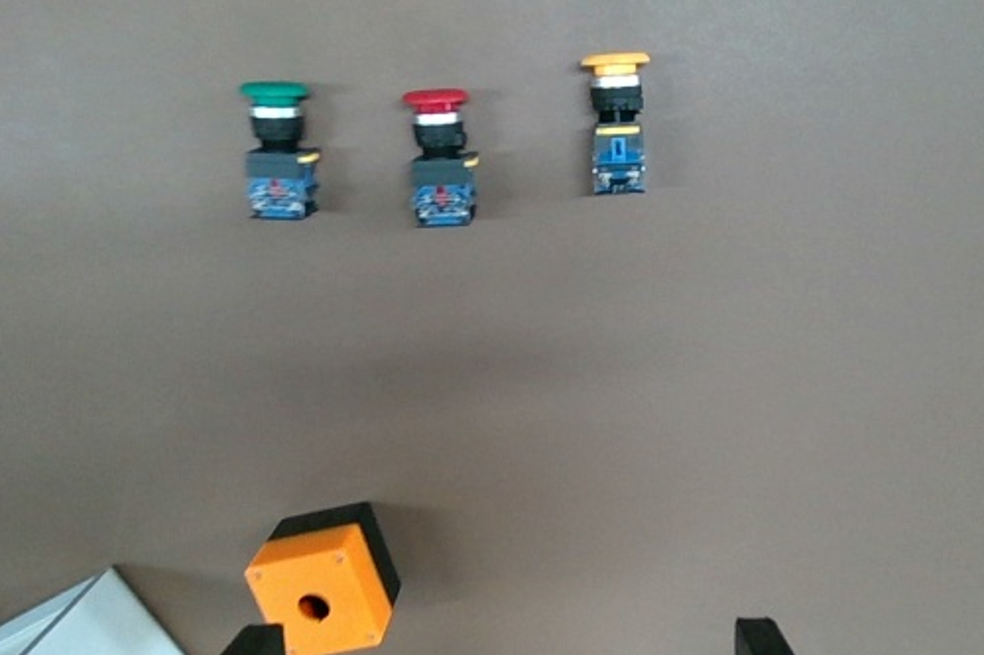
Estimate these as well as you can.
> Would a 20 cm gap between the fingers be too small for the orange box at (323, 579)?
Nope.
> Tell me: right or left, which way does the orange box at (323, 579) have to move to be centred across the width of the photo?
Right.
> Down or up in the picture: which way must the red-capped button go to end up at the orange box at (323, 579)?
Down.
